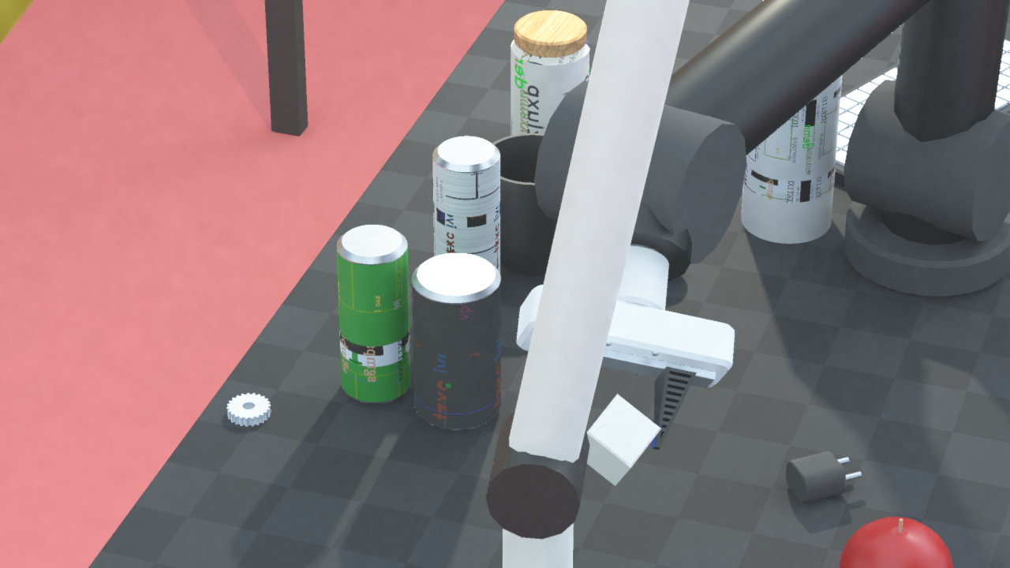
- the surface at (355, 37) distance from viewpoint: 4.64 m.
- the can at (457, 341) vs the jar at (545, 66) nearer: The can.
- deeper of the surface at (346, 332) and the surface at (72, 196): The surface at (72, 196).
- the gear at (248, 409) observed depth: 2.12 m.
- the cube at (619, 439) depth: 1.88 m.
